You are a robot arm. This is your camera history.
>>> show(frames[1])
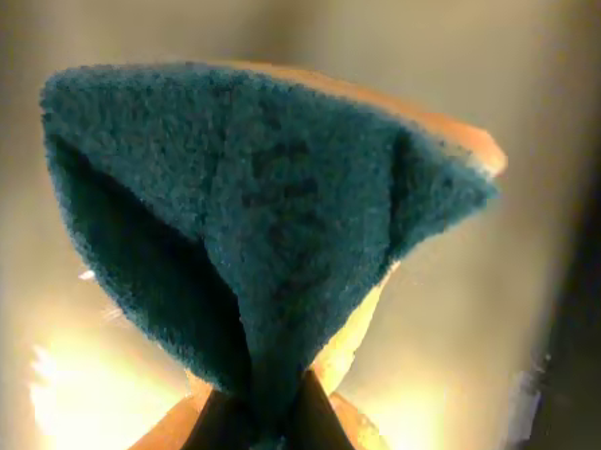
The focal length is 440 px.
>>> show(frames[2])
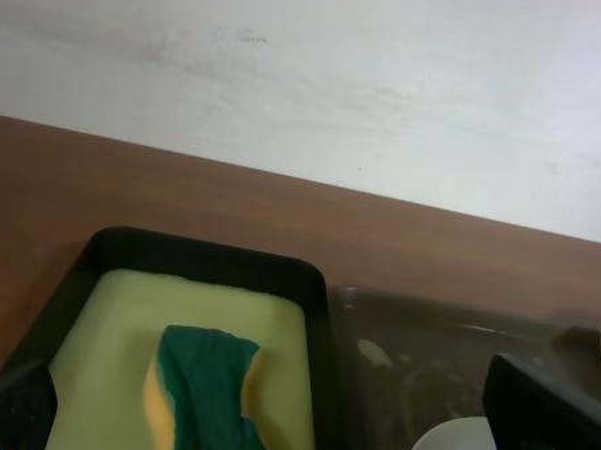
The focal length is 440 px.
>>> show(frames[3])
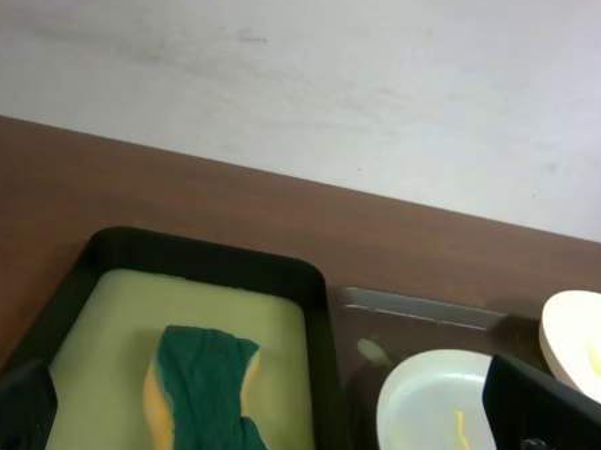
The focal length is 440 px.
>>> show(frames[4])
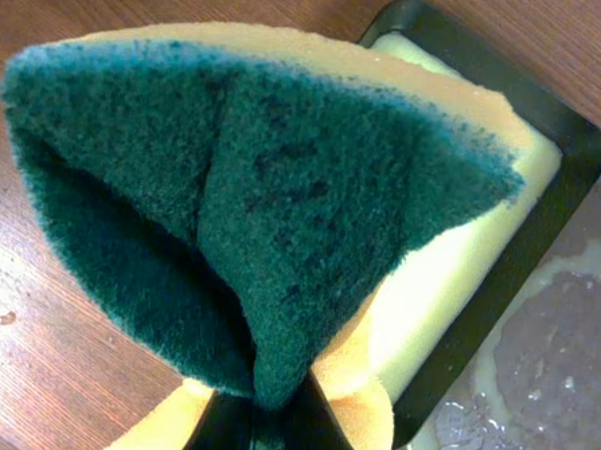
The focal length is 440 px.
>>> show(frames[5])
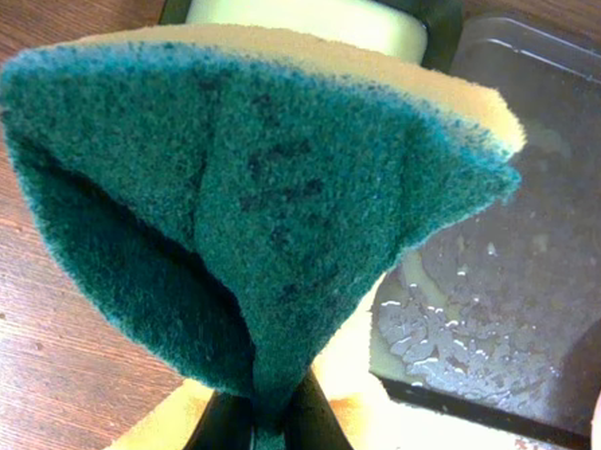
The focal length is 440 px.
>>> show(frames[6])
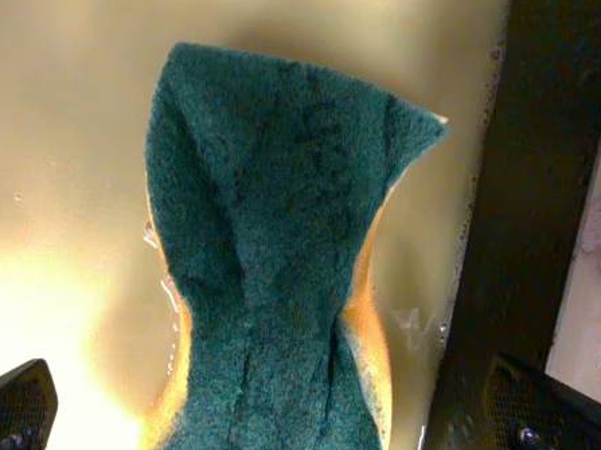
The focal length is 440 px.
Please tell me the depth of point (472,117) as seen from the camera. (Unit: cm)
12.9 cm
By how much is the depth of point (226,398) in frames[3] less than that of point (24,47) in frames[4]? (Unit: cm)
7.1 cm
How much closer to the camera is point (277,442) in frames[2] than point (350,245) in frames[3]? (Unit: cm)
24.6 cm
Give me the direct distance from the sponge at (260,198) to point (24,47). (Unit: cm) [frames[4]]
35.8 cm
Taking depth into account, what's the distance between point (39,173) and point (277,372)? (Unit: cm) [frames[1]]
9.2 cm
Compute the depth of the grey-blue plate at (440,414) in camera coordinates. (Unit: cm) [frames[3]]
31.8 cm
